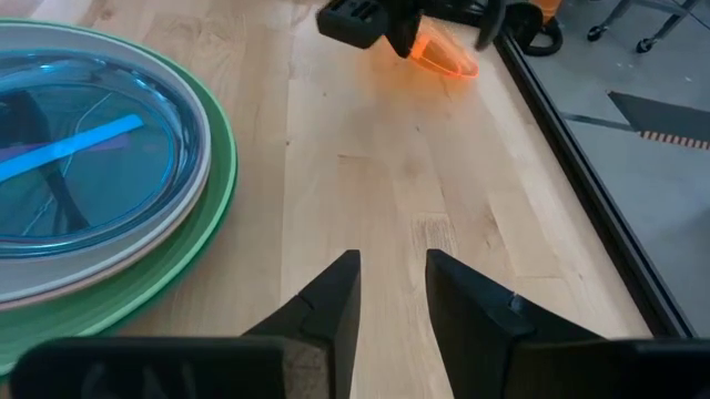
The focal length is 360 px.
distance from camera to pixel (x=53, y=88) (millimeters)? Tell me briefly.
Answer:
235 mm.
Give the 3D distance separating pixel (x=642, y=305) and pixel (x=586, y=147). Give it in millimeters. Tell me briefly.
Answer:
roughly 2096 mm
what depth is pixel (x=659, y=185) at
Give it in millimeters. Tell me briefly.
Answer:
2014 mm, roughly.
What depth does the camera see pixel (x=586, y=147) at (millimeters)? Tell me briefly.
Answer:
Looks like 2048 mm.
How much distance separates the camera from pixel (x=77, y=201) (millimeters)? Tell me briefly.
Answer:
It's roughly 203 mm from the lens.
